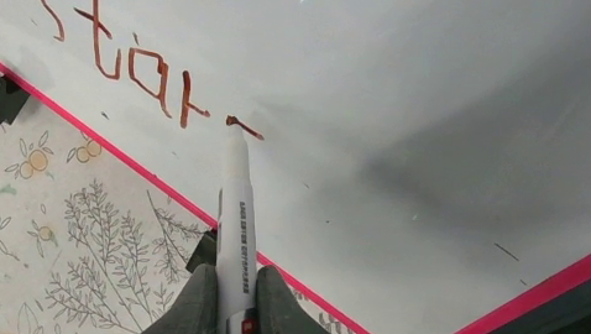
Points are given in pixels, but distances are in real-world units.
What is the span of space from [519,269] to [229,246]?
0.322 feet

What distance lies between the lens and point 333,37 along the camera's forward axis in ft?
0.52

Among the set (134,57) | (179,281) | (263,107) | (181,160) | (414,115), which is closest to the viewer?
(414,115)

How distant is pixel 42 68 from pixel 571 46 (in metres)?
0.23

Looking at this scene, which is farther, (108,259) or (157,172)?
(108,259)

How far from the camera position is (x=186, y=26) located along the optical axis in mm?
186

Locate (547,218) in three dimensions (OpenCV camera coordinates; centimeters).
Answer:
(7.1, 1.5, 15.9)

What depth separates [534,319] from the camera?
0.22 metres

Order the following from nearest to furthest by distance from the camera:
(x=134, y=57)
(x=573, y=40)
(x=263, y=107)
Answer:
(x=573, y=40), (x=263, y=107), (x=134, y=57)

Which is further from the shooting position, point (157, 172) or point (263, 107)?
point (157, 172)

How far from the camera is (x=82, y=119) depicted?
0.876 ft

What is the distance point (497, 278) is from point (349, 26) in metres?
0.10

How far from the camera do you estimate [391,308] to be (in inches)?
8.93

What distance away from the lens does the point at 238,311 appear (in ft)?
0.39

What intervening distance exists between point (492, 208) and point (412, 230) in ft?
0.11

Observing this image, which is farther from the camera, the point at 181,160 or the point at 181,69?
the point at 181,160

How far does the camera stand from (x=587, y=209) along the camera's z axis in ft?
0.49

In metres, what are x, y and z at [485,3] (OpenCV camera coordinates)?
(0.043, -0.037, 0.131)

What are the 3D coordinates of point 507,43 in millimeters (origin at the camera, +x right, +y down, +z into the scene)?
(49, -29, 134)

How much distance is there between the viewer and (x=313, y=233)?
0.732 ft

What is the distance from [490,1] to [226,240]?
3.30 inches

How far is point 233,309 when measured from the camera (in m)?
0.12

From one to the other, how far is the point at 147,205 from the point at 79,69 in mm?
85
